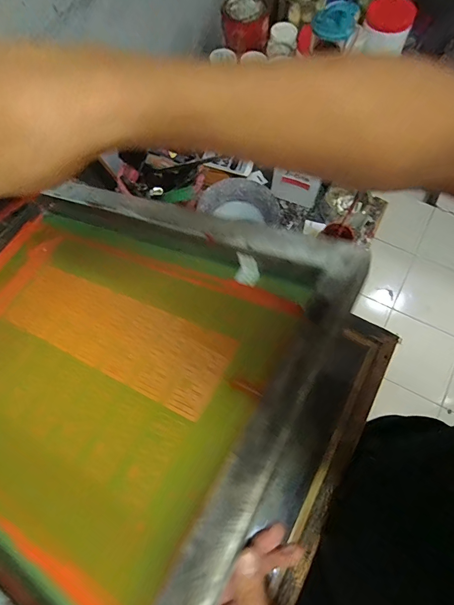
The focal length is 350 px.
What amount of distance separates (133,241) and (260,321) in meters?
0.212

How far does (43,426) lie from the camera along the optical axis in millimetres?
356

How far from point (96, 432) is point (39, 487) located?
6.9 centimetres

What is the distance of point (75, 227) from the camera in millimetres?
507

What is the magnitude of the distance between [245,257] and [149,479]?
234mm

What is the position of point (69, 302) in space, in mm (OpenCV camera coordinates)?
(-196, 1, 436)

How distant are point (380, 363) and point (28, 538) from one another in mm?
448

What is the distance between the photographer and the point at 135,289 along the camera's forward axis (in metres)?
0.418

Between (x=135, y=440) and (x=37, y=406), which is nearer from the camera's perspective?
(x=135, y=440)

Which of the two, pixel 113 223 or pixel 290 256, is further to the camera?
pixel 113 223

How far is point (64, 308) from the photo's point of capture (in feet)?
1.417

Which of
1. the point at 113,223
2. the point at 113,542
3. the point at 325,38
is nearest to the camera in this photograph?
the point at 113,542

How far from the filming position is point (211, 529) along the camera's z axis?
23.1 centimetres

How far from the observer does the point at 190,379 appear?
1.123 feet

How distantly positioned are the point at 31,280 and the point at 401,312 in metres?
1.446

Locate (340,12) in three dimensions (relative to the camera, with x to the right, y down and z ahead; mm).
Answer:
(186, -481, 626)

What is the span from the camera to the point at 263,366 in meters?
0.325

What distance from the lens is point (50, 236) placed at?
1.680 ft

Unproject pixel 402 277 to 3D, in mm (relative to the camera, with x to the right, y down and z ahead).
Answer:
(797, -111, 1645)

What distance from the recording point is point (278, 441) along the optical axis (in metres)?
0.251

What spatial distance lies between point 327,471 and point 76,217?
488mm

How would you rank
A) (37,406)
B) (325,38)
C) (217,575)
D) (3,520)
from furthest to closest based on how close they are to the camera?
(325,38) → (37,406) → (3,520) → (217,575)

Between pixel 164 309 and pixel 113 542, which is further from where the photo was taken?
pixel 164 309
